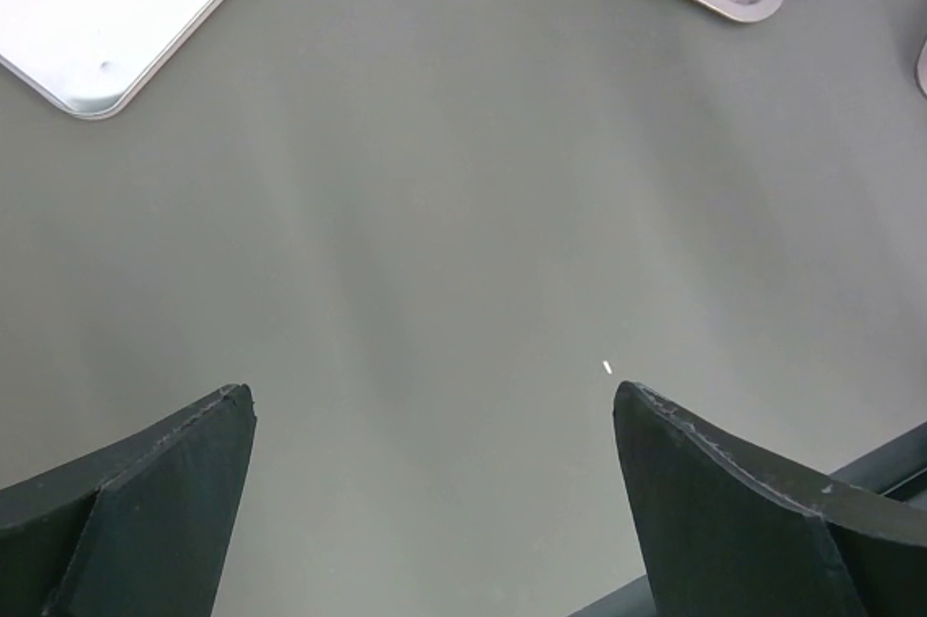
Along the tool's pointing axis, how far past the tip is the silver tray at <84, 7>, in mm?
230 millimeters.
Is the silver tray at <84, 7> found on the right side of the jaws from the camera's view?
Nope.
